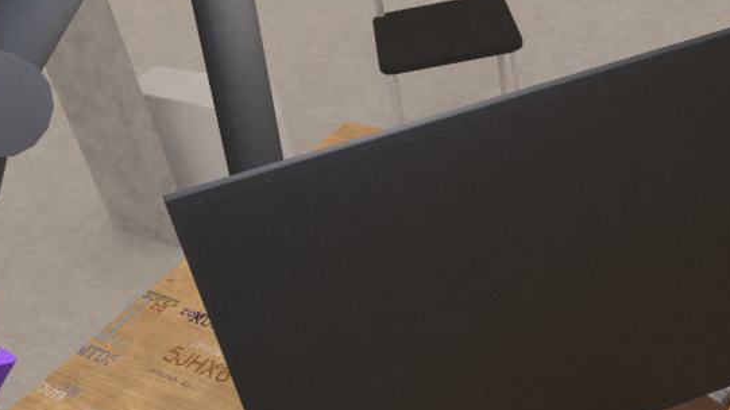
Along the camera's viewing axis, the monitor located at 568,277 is seventy-eight centimetres out.
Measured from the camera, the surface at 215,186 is sixty-six centimetres away.
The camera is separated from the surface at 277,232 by sixty-nine centimetres.
